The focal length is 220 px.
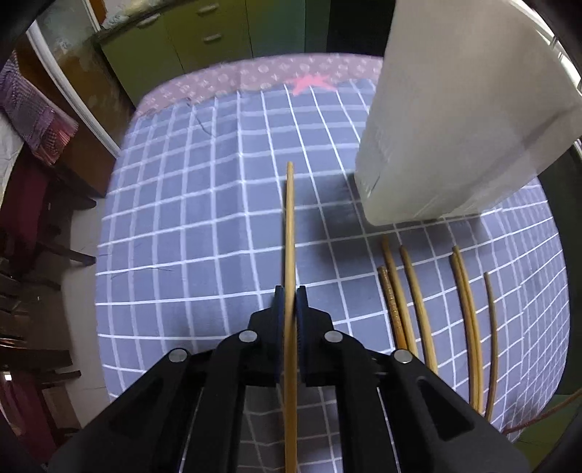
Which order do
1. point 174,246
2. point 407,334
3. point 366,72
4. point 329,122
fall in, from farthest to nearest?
point 366,72 > point 329,122 > point 174,246 > point 407,334

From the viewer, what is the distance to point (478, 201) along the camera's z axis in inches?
4.74

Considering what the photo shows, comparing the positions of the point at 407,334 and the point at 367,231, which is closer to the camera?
the point at 407,334

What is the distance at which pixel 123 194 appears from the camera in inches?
6.72

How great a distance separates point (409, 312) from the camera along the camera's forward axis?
0.441 ft

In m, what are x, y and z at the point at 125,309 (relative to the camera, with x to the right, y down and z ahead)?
(-0.130, 0.056, 0.137)

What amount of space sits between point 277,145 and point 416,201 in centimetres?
12.1

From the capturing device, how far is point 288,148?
0.583ft

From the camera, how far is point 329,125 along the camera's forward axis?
18.7cm

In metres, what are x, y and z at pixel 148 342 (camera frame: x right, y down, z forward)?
(-0.105, 0.077, 0.129)

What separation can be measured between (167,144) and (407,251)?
0.772 ft

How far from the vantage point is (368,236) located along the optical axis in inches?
5.99

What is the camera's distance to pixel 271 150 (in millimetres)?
178

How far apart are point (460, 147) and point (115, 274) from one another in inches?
9.42

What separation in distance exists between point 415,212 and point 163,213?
191 millimetres

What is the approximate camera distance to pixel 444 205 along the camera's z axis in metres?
0.12

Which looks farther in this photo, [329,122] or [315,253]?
[329,122]

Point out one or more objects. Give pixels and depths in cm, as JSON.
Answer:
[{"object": "pale chopstick", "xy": [290, 225], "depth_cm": 14.6}, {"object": "checked cloth", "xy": [204, 218], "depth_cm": 15.9}]
